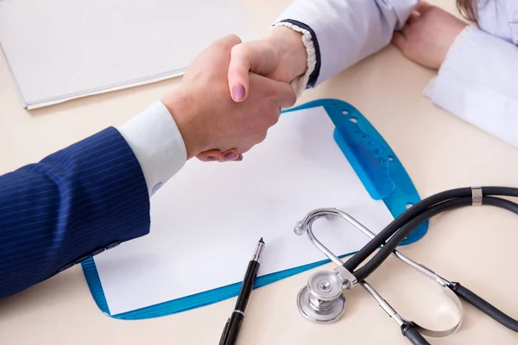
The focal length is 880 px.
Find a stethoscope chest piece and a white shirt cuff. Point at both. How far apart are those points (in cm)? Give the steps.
Stethoscope chest piece: pixel (322, 297), depth ≈ 71.6 cm
White shirt cuff: pixel (155, 145), depth ≈ 76.4 cm
Offset in the image plane ≈ 18.8 cm
Depth offset = 76.4 - 71.6 = 4.8 cm
Straight-line distance = sqrt(offset in the image plane^2 + depth offset^2) = sqrt(18.8^2 + 4.8^2) = 19.4 cm
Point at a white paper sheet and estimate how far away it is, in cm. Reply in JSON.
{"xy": [240, 216], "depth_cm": 79.1}
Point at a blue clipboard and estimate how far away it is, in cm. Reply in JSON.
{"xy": [363, 164], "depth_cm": 84.3}
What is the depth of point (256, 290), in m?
0.744
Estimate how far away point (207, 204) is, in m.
0.800
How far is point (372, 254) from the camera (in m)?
0.762
